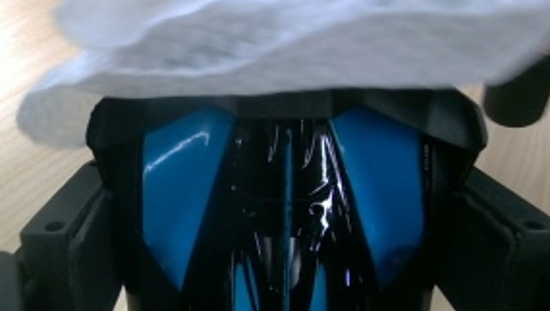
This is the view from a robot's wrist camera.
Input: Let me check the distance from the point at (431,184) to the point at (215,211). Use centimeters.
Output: 3.9 cm
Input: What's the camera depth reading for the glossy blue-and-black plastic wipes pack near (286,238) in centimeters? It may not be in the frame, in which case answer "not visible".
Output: 7.7 cm
